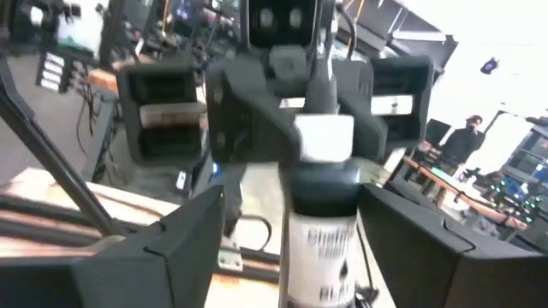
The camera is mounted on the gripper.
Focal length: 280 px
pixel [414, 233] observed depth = 7.2 centimeters
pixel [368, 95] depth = 15.9 centimeters
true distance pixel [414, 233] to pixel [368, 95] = 10.3 centimeters
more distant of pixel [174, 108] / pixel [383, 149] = pixel [174, 108]
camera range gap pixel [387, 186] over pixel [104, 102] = 213.5 centimeters
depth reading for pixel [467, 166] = 369.8 centimeters
